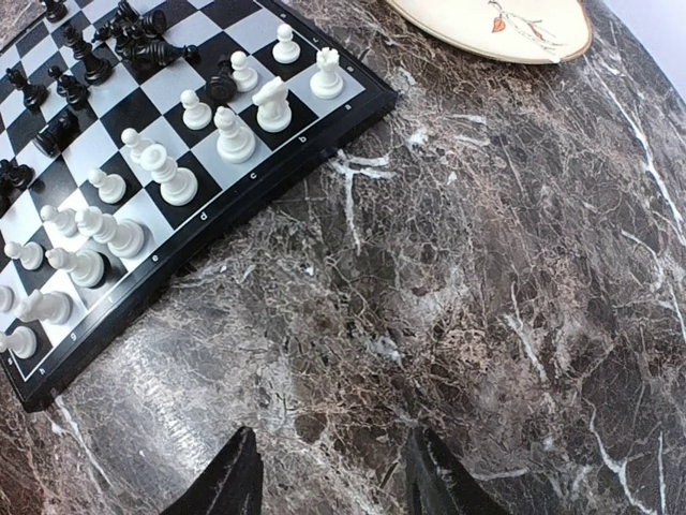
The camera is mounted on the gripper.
I need to know which of the point at (591,75) and the point at (518,377) is farther from the camera. Answer: point at (591,75)
Looking at this photo, what's the depth of the point at (224,329), in inches? Leave out the unit. Answer: 7.0
Depth to the point at (638,102), please. In inches, please. Leave out the unit. Answer: 9.0
Report the depth value at the point at (394,172). In inches, please. Leave out the unit. Answer: 7.8
How far off is the point at (369,247) from whoever took this picture, in inches? Leave out the unit. Answer: 7.5
Along the viewing direction, how far away is the point at (139,221), in inches? Leave out the unit. Answer: 6.6
